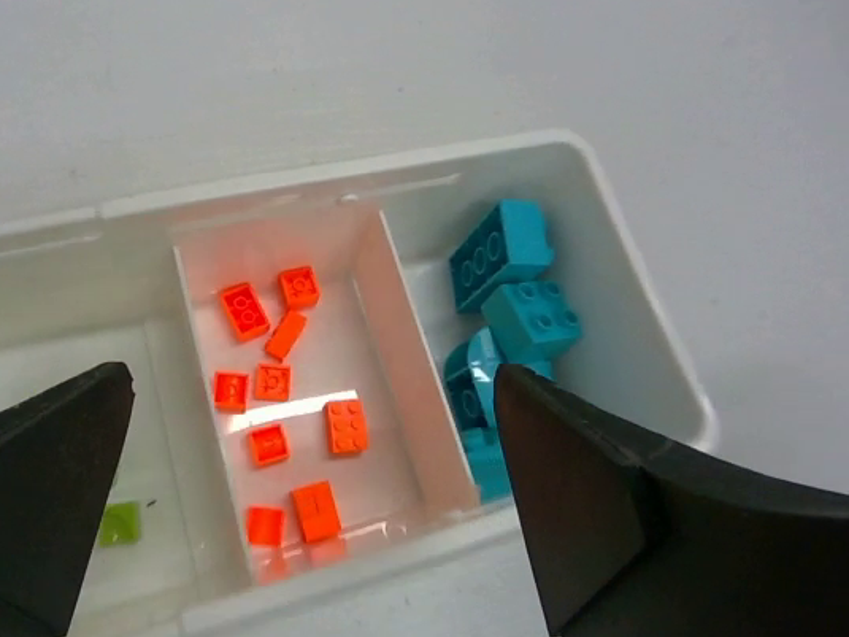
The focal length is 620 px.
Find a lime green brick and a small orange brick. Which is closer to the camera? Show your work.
Lime green brick: at (121, 521), depth ≈ 26.1 cm
Small orange brick: at (346, 420), depth ≈ 29.0 cm
Depths: 26.1 < 29.0
Answer: lime green brick
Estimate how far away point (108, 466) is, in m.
0.13
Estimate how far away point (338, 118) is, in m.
0.36
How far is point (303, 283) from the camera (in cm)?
30.2
